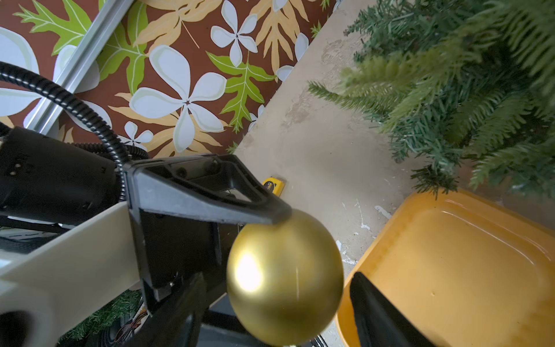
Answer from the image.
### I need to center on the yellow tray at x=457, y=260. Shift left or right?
Going by the photo, right.

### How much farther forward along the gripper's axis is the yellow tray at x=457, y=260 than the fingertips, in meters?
Roughly 0.130 meters.

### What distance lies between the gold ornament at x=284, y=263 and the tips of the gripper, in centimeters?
Distance is 1.9 centimeters.

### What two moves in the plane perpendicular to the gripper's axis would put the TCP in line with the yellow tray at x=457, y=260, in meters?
Move 0.250 meters to the right and 0.134 meters down.

